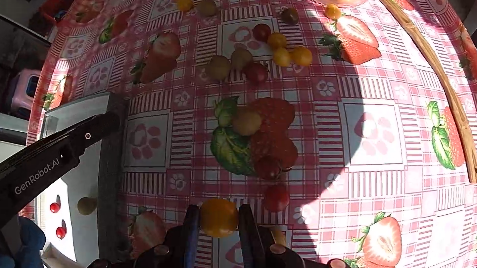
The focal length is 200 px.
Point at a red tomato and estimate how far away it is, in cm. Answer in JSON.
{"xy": [276, 194], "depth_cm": 16.4}
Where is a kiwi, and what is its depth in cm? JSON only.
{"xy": [242, 57], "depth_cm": 18.5}
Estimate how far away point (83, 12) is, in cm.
33.0
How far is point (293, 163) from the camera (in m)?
0.18
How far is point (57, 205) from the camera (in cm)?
26.0
